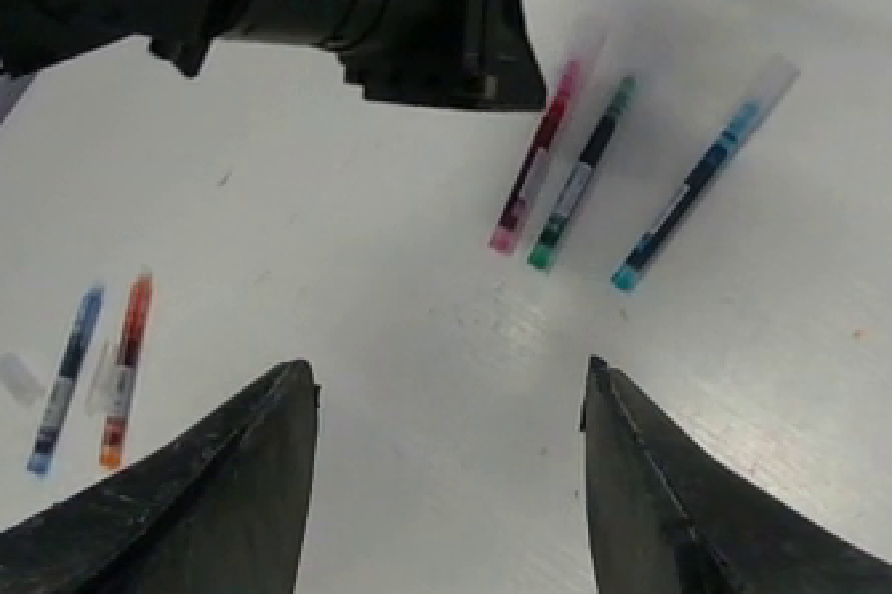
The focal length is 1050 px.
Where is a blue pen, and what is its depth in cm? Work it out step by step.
Position in the image: (776, 78)
Edge pixels: (615, 285), (786, 65)
Span in the image = sqrt((786 - 615)^2 + (285 - 65)^2) = 279 px
Actual span ≈ 14.1 cm
Distance from the camera = focal length * actual span / span in the image = 1050 * 14.1 / 279 = 53.1 cm
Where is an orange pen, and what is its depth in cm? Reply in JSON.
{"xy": [137, 307], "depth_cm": 63.7}
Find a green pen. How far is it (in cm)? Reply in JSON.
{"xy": [600, 139], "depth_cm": 54.3}
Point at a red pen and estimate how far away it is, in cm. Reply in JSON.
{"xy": [533, 166], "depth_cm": 55.5}
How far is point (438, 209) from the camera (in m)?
0.574
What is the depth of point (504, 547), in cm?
48.7
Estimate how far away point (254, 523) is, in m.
0.114
